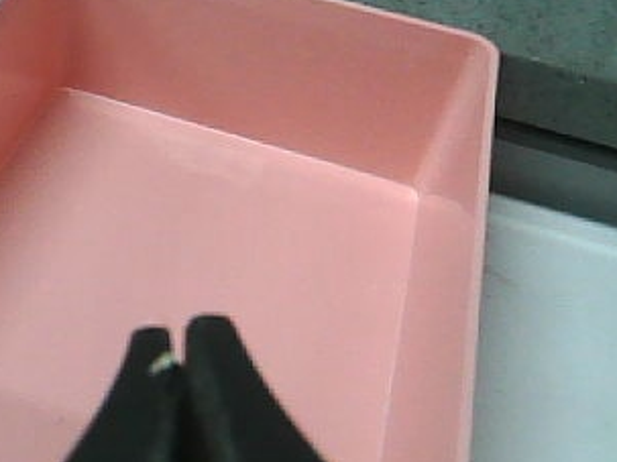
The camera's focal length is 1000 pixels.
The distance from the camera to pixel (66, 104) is 55.4cm.
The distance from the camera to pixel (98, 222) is 49.4cm.
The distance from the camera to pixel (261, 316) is 47.8cm.
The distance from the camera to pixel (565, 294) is 54.4cm.
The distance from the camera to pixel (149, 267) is 48.2cm.
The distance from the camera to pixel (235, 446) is 8.7cm.
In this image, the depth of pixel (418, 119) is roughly 54.2cm.
